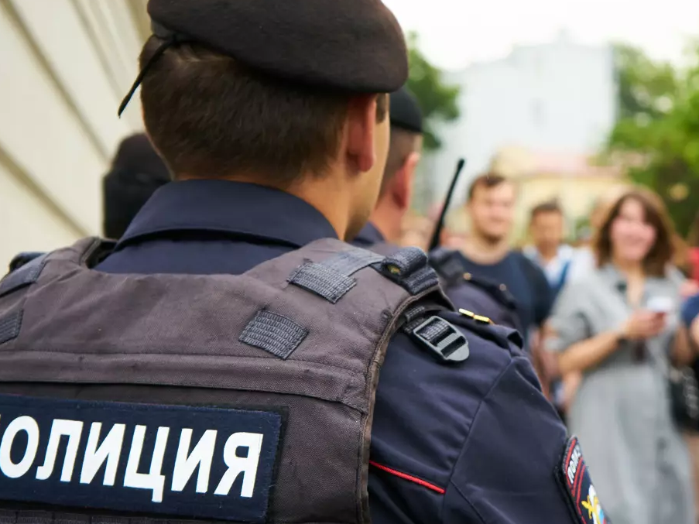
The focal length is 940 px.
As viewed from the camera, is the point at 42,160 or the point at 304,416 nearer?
the point at 304,416

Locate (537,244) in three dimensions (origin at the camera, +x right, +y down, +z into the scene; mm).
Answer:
(1474, -133, 7426)

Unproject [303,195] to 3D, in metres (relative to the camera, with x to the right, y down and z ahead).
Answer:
(-0.07, -0.10, 1.37)

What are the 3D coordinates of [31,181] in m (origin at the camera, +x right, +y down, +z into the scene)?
(-1.16, -0.29, 3.41)

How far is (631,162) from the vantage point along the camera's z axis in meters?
41.3

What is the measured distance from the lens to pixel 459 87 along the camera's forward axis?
4513cm

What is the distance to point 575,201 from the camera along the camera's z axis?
171 ft

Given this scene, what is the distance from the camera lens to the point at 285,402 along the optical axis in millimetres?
1121

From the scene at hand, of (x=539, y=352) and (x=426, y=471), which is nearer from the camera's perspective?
(x=426, y=471)

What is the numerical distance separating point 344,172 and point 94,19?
371cm

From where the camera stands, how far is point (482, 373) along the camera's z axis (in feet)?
3.88

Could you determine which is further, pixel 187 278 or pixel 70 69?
pixel 70 69

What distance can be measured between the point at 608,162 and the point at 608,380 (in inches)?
1553

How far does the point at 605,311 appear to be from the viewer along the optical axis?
422 cm

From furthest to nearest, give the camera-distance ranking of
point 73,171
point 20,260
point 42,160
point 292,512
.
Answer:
point 73,171 → point 42,160 → point 20,260 → point 292,512

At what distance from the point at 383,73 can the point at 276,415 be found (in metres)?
0.51

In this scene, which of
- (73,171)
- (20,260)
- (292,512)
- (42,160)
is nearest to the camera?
(292,512)

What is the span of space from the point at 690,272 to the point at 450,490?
5.92 m

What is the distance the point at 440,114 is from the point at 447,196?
139 feet

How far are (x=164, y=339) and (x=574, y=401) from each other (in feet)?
10.8

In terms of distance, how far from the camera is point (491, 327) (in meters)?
1.28

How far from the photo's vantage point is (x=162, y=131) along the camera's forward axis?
1356mm

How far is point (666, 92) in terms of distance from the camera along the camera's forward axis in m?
50.0
